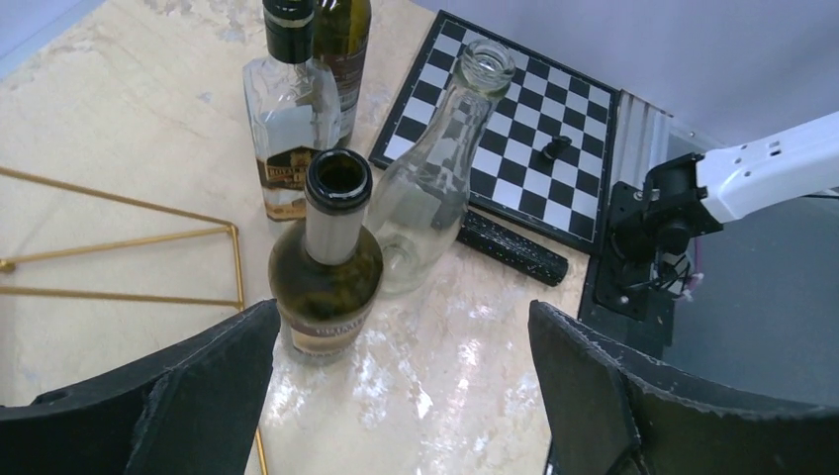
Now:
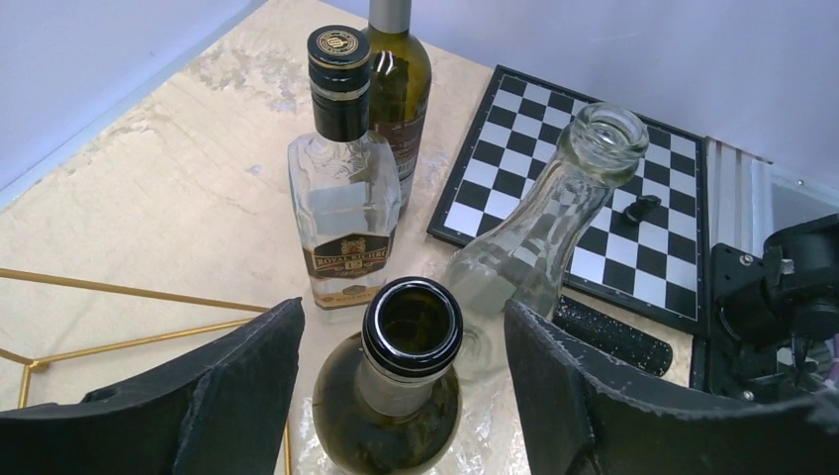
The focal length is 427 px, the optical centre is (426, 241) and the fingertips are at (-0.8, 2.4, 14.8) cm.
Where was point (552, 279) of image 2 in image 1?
[458, 184]
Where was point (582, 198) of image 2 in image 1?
[473, 111]
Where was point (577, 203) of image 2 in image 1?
[470, 115]
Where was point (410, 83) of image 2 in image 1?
[352, 19]
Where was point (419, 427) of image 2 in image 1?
[348, 279]
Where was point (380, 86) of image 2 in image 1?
[325, 20]
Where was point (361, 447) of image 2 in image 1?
[304, 294]
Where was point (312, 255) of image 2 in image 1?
[265, 166]
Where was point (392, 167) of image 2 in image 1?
[334, 93]
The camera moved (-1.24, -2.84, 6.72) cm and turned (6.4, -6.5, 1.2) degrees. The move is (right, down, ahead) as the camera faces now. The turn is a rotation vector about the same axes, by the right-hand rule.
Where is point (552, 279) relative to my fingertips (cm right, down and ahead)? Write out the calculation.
Match in image 1: (458, 184)
Lens distortion: small
Without the rotation = (458, 184) rotated by (-6.4, 6.5, -1.2) degrees = (506, 230)
Shift in y = 230 - 279 = -49 px
Pixels from centre = 230 - 241 = -11 px
Depth = (focal length × move down - pixels from centre × move ahead) / shift = (427 × (-2.84) - (-11) × 6.72) / (-49) = (-1212.68 - (-73.92)) / (-49) = -1138.76 / (-49) = 23.2 cm
Right of the camera = (x - centre x) × depth / focal length = (552 - 426) × 23.2 / 427 = 6.8 cm
Down from the camera = (y - centre y) × depth / focal length = (279 - 241) × 23.2 / 427 = 2.1 cm
Offset = (right, down, depth) - fingertips = (6.8, 2.1, 23.2) - (-0.8, 2.4, 14.8) = (7.6, -0.3, 8.4) cm
Would closing now pinch that exact spot? no
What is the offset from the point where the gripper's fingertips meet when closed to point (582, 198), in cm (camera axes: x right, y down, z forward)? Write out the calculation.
Match in image 1: (473, 111)
Lens distortion: small
Without the rotation = (473, 111) rotated by (-6.4, 6.5, -1.2) degrees = (519, 158)
Shift in x = 519 - 582 = -63 px
Pixels from centre = 519 - 426 = 93 px
Depth = (focal length × move right - pixels from centre × move ahead) / shift = (427 × (-1.24) - 93 × 6.72) / (-63) = (-529.48 - 624.96) / (-63) = -1154.44 / (-63) = 18.3 cm
Right of the camera = (x - centre x) × depth / focal length = (582 - 426) × 18.3 / 427 = 6.7 cm
Down from the camera = (y - centre y) × depth / focal length = (198 - 241) × 18.3 / 427 = -1.8 cm
Offset = (right, down, depth) - fingertips = (6.7, -1.8, 18.3) - (-0.8, 2.4, 14.8) = (7.5, -4.2, 3.5) cm
Would closing now pinch that exact spot? no
